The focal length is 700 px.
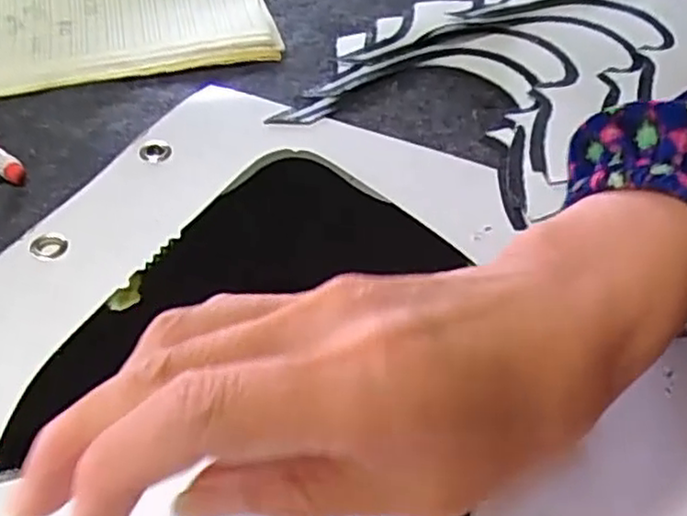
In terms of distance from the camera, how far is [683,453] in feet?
0.819

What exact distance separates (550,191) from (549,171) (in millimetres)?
18

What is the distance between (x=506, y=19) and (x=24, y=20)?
0.322 metres

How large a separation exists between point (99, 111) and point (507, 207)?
0.232 meters

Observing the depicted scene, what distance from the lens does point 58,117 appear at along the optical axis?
0.387 m

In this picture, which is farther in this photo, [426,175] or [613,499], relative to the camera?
[426,175]

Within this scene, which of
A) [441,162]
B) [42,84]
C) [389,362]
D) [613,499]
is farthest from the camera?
[42,84]

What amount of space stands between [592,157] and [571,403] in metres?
0.119

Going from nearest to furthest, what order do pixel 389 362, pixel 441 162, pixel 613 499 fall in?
pixel 389 362, pixel 613 499, pixel 441 162

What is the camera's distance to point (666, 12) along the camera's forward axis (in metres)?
0.490

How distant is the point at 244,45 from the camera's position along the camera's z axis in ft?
1.438

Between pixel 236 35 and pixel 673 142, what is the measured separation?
299 mm

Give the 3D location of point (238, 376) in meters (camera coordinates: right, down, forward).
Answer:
(-0.022, 0.025, 0.143)

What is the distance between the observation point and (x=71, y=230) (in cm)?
31.7

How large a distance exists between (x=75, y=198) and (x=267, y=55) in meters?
0.168

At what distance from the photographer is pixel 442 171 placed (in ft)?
1.184

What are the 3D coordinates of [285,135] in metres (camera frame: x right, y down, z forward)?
(-0.032, -0.066, 0.378)

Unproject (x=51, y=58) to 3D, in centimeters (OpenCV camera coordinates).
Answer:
(-18.5, -12.7, 43.5)

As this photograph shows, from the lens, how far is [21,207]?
33.0 centimetres

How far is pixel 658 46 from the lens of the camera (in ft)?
1.489

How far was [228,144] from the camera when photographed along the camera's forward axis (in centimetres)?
37.1

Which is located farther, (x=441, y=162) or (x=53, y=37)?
(x=53, y=37)

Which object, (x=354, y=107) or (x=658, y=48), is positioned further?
(x=658, y=48)
